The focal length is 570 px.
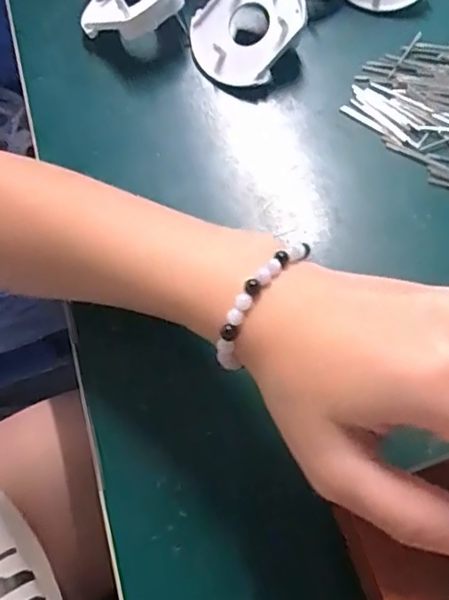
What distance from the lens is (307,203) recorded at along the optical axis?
11.89 inches

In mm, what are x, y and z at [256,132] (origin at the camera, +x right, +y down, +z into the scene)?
(19, -96, 320)

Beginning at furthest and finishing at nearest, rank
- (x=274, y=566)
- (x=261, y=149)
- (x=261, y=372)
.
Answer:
(x=261, y=149) > (x=274, y=566) > (x=261, y=372)

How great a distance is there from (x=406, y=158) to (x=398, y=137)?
15 millimetres

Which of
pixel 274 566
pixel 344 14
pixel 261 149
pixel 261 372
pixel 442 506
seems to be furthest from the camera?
pixel 344 14

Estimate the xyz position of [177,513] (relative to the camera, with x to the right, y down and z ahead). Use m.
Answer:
(-0.020, 0.090, 0.256)

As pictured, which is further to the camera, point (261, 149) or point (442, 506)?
point (261, 149)

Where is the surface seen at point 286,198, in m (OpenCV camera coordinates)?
(0.033, -0.055, 0.304)

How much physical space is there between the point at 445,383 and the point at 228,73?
0.802 ft

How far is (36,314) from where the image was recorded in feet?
1.757

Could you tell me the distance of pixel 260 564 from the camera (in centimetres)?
25.0

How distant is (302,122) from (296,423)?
0.667 ft

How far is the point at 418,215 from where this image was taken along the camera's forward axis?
29.4 cm

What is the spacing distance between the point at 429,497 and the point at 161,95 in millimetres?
257

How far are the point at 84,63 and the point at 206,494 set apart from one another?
0.253 meters

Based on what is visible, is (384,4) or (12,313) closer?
(384,4)

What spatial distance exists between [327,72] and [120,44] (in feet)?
0.413

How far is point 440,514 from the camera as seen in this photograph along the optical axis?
0.162 meters

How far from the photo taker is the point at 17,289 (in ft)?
0.892

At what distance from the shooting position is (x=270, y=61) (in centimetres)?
31.8

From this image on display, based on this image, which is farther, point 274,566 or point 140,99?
point 140,99

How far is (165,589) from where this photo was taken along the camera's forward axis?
0.250 meters

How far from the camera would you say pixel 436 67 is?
328mm
